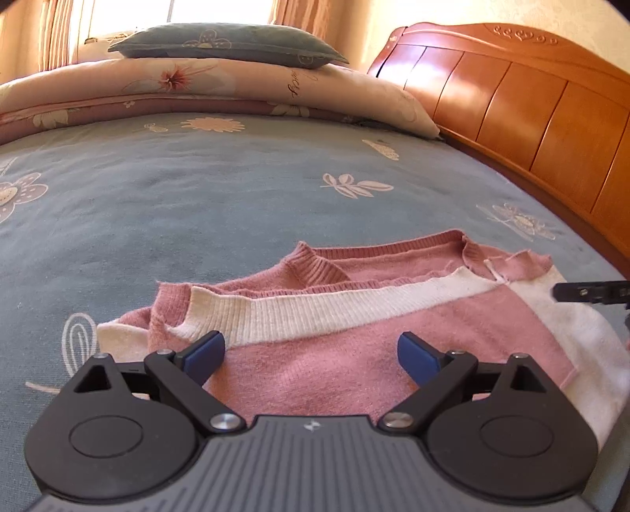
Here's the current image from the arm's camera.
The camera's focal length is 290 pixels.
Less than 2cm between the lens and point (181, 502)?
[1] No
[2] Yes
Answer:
1
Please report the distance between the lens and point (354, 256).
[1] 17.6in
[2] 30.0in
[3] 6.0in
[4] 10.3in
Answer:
4
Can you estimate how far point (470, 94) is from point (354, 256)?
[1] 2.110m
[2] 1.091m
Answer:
2
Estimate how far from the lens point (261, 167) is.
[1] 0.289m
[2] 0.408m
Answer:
2
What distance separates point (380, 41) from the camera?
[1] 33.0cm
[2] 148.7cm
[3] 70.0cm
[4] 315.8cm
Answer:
2
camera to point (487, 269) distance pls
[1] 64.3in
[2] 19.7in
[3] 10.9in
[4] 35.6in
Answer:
3
